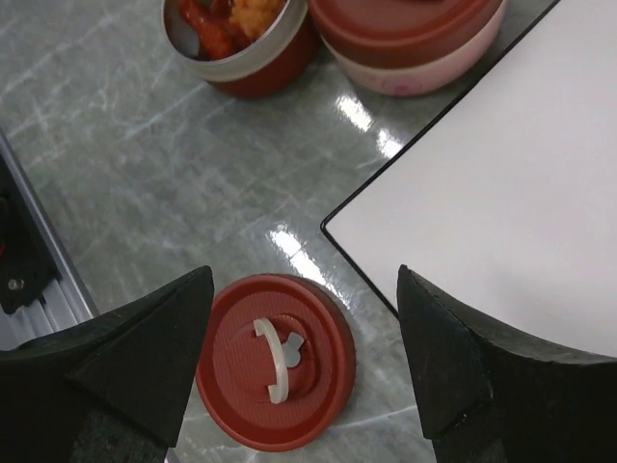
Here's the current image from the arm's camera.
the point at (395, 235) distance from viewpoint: 231 mm
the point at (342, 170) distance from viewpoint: 268 mm
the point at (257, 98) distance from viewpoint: 301 mm
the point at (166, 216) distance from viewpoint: 320 mm
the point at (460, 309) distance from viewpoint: 100 mm
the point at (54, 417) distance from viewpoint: 62 mm
